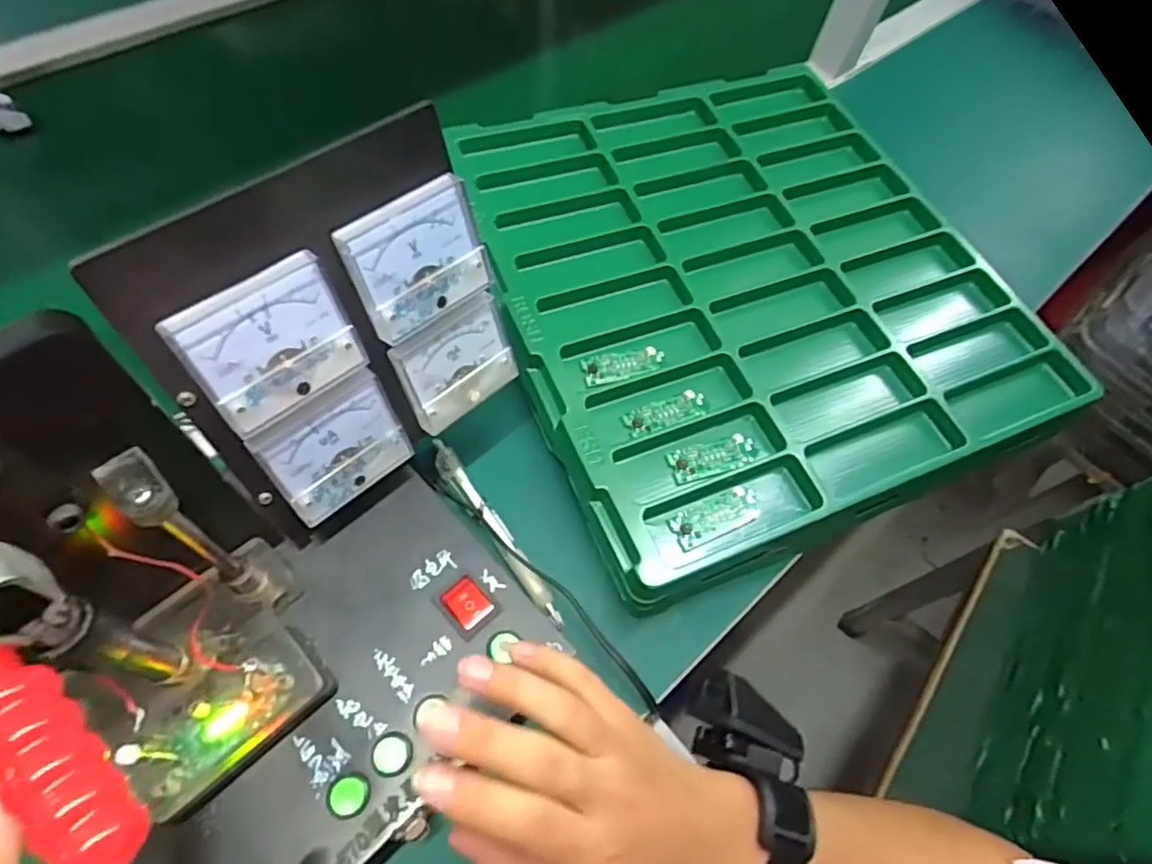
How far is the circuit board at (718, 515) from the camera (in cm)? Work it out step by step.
Opposite edges: (672, 535), (756, 497)
Real size across the line of sight ≈ 5.6 cm
Size in pixels = sqrt((756 - 672)^2 + (535 - 497)^2) = 92 px
Focal length ≈ 640 px
Distance from the camera = focal length * real size / size in pixels = 640 * 5.6 / 92 = 39.0 cm
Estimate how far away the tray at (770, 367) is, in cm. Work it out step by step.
Opposite edges: (617, 591), (1094, 378)
Real size across the line of sight ≈ 40.6 cm
Size in pixels = sqrt((1094 - 617)^2 + (591 - 378)^2) = 522 px
Distance from the camera = focal length * real size / size in pixels = 640 * 40.6 / 522 = 49.8 cm
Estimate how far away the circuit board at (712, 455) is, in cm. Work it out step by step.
Opposite edges: (670, 470), (757, 446)
Real size across the line of sight ≈ 5.8 cm
Size in pixels = sqrt((757 - 670)^2 + (470 - 446)^2) = 90 px
Distance from the camera = focal length * real size / size in pixels = 640 * 5.8 / 90 = 41.2 cm
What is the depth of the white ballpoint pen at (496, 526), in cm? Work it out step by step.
Opposite edges: (433, 444), (561, 627)
Real size across the line of sight ≈ 14.2 cm
Size in pixels = sqrt((561 - 433)^2 + (627 - 444)^2) = 223 px
Distance from the camera = focal length * real size / size in pixels = 640 * 14.2 / 223 = 40.8 cm
